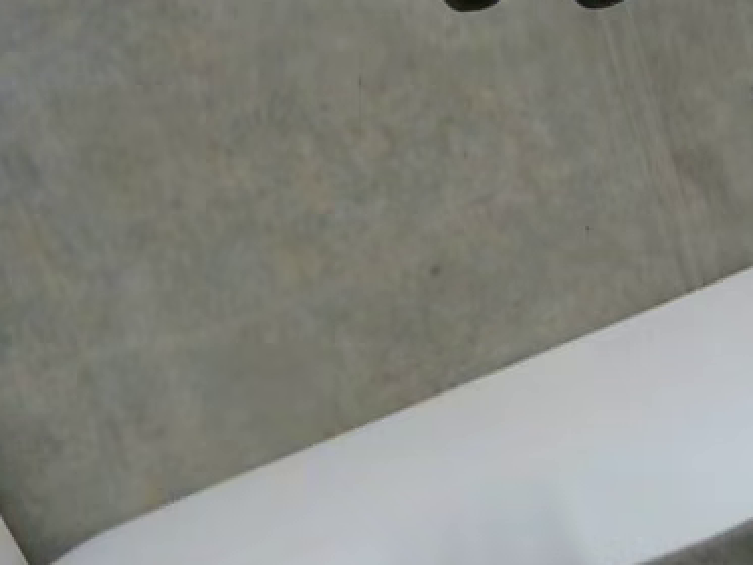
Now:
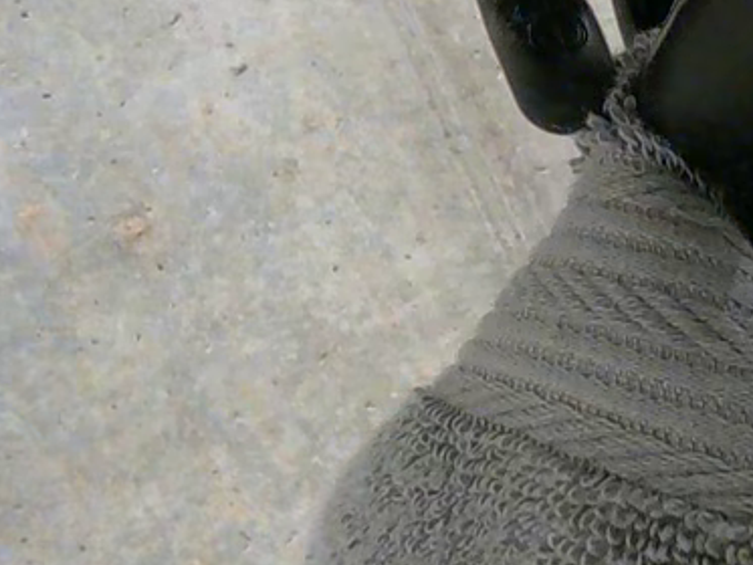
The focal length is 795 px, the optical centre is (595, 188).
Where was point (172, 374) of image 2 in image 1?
[266, 58]
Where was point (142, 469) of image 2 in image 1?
[233, 142]
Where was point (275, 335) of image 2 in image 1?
[366, 38]
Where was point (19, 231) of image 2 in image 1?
out of view
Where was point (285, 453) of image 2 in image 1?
[366, 152]
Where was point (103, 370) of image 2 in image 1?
[202, 42]
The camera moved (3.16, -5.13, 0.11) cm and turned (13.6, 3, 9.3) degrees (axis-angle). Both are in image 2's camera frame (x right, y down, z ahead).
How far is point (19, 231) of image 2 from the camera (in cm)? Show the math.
Match in image 1: out of view, so can't triangulate
Depth by eye ≈ 55.5 cm
